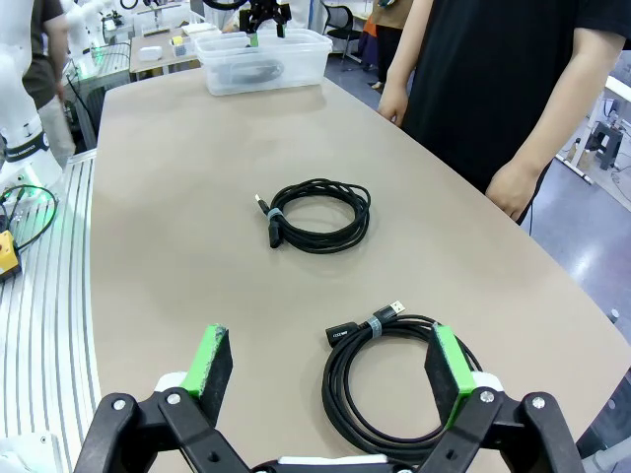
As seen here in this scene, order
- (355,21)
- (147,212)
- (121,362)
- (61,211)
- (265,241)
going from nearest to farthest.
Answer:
(121,362) → (265,241) → (147,212) → (61,211) → (355,21)

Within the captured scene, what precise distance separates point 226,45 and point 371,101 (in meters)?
2.512

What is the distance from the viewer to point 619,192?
229.8 cm

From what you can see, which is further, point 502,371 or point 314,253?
point 314,253

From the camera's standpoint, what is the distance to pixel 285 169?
56.6 centimetres

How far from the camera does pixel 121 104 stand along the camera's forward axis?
775mm

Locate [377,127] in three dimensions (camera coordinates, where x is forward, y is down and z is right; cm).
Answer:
(70.0, -24.3, 12.3)

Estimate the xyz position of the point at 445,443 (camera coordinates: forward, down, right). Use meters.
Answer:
(0.071, 0.046, 0.030)

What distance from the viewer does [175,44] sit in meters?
1.627

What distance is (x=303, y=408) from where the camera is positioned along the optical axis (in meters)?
0.298

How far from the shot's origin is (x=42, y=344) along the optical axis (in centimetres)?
45.5

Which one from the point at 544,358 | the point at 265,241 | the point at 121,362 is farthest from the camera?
the point at 265,241

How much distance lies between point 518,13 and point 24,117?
1066 millimetres

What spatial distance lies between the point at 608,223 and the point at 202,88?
2697mm

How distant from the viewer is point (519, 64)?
1.689 feet

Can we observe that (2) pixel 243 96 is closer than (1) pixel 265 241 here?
No

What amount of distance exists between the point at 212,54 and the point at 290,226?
1.690ft

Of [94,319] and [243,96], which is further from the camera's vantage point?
[243,96]

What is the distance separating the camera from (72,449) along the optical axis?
34.9 cm

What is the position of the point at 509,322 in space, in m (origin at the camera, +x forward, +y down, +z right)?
(0.372, 0.090, 0.225)

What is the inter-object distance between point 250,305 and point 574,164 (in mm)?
3199

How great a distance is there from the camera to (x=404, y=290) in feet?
1.319

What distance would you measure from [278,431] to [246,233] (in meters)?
0.257
